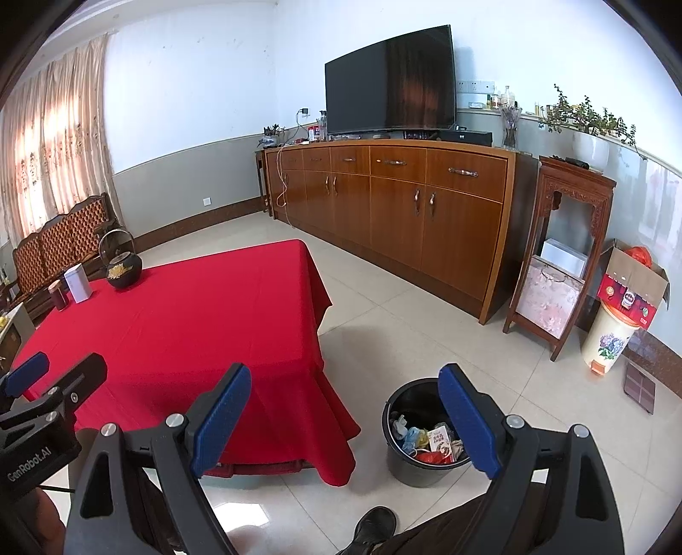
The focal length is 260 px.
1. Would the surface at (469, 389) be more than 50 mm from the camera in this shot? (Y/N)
Y.
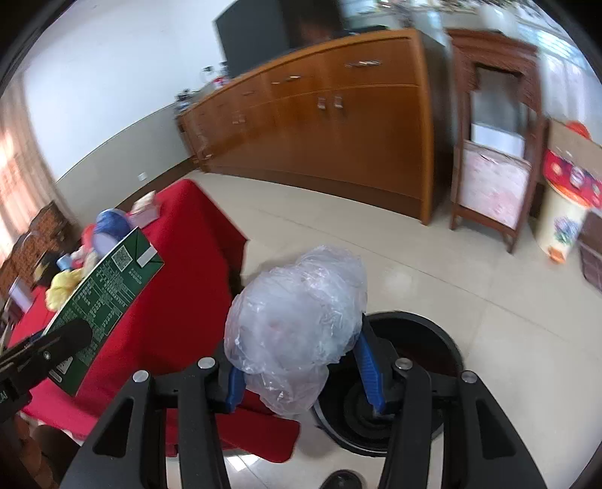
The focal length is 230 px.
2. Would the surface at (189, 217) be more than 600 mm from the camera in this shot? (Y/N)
N.
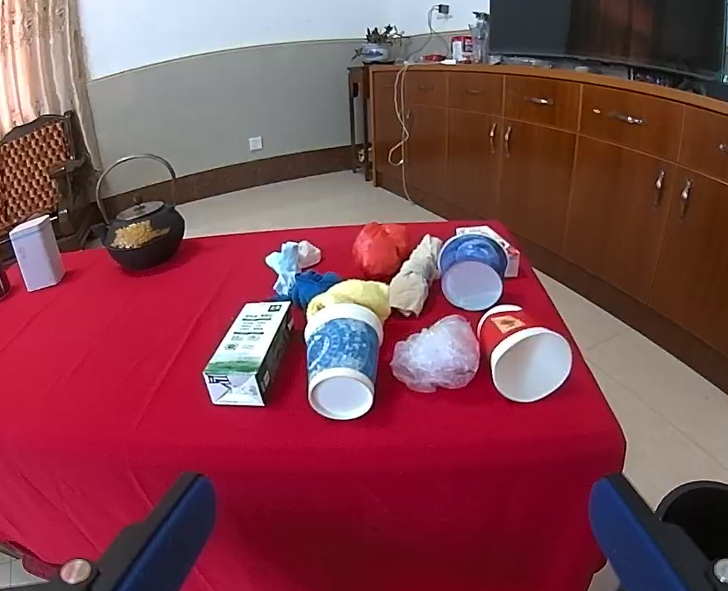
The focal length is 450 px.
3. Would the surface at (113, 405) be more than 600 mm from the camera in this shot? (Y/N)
N.
